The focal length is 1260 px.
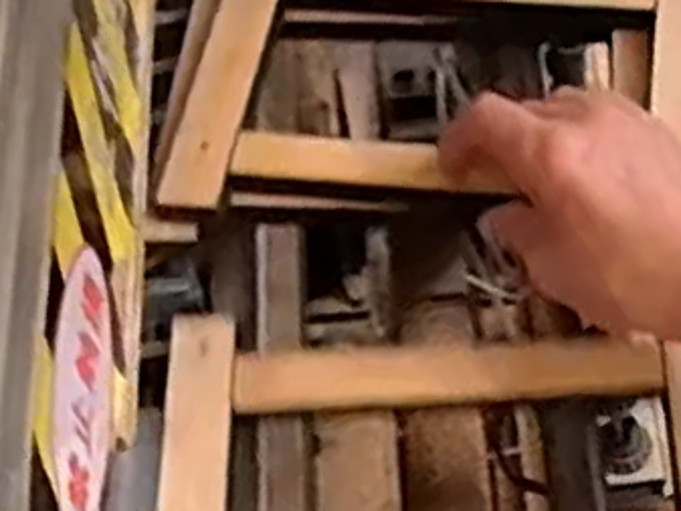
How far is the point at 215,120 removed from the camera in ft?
1.918

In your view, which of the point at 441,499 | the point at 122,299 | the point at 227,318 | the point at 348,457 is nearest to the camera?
the point at 122,299

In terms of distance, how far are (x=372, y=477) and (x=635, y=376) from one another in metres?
0.553

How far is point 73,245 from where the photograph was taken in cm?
42.8

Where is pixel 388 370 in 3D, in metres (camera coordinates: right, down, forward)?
(0.021, 0.049, 0.534)

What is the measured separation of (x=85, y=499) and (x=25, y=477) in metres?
0.053

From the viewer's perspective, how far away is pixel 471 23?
631 millimetres

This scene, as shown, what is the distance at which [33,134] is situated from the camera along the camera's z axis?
1.320 feet

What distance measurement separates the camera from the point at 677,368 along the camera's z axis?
514 mm

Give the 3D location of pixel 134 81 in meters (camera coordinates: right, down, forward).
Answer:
(-0.083, -0.070, 0.528)

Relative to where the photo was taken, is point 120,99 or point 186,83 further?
point 186,83

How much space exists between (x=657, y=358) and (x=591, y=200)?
87 millimetres

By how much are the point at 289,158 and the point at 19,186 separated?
19.8cm

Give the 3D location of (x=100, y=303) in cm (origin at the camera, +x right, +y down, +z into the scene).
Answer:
(-8.2, 1.7, 44.4)

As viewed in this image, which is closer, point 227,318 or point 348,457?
point 227,318

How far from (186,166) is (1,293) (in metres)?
0.216

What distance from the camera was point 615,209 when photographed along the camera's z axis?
1.540 ft

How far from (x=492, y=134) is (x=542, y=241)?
47 mm

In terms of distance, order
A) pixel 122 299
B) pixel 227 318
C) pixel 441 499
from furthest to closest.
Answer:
pixel 441 499 → pixel 227 318 → pixel 122 299

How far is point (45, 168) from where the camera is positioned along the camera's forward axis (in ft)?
1.343

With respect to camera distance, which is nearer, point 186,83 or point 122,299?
point 122,299

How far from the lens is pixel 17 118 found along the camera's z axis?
0.389 m

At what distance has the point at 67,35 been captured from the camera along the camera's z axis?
17.82 inches
